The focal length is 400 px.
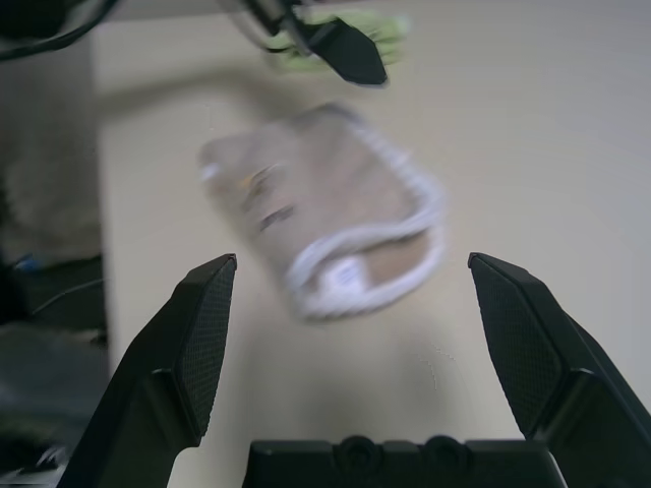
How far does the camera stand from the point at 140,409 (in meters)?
0.074

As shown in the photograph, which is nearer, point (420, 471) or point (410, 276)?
point (420, 471)

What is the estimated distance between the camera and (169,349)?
82 mm

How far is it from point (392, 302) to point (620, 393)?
0.546 feet

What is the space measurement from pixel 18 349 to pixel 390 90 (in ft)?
1.340

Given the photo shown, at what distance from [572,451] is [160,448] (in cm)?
8.2

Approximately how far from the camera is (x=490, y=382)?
7.97 inches

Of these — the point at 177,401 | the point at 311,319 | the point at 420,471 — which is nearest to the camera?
the point at 420,471

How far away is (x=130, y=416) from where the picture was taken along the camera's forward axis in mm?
70

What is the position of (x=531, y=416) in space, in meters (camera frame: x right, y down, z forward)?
(0.045, 0.037, 0.085)

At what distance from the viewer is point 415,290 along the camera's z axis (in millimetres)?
241

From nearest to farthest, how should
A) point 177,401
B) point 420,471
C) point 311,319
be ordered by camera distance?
point 420,471
point 177,401
point 311,319

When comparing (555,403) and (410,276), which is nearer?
(555,403)

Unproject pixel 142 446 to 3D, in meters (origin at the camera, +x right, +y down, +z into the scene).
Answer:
(-0.033, 0.038, 0.074)

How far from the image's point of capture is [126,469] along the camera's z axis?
68mm

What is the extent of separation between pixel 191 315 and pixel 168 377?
17 millimetres

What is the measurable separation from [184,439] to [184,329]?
25 mm

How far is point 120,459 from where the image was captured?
0.217 ft

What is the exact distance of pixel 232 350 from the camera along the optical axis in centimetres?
21.6

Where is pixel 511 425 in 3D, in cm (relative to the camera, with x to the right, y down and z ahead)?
(9.1, 8.7, 18.9)

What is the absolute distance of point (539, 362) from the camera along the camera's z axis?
0.083 m

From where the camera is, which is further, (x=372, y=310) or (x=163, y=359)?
(x=372, y=310)
